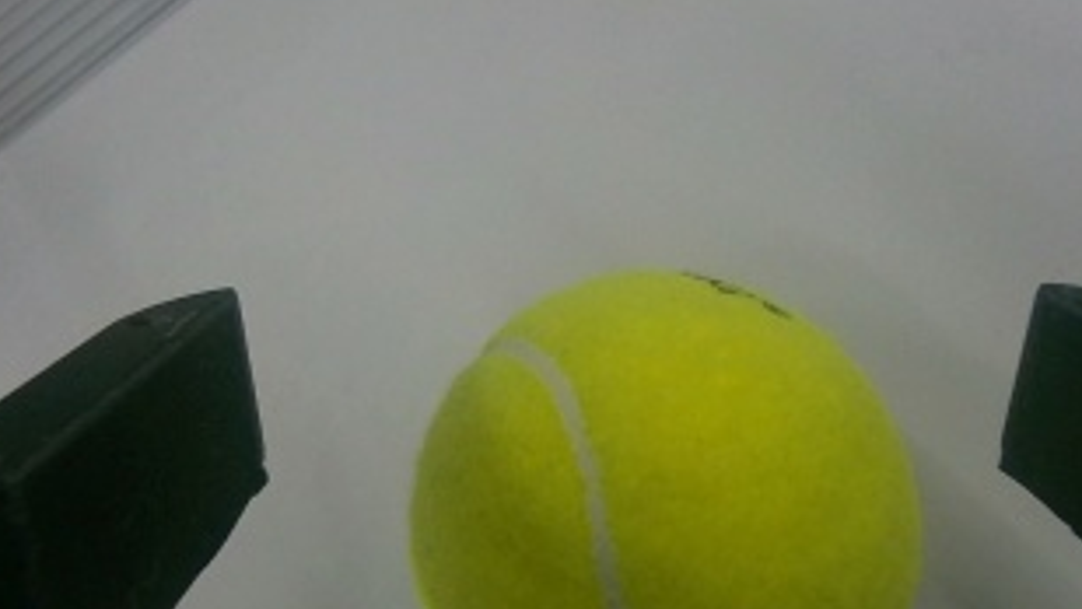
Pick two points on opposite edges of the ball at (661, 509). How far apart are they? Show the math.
Actual size ≈ 5.9 cm
Opposite edges: (411, 509), (915, 509)
Size in the image = 915 - 411 = 504 px
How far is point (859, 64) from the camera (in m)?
0.164
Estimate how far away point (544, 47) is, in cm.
18.7
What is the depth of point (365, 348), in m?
0.165
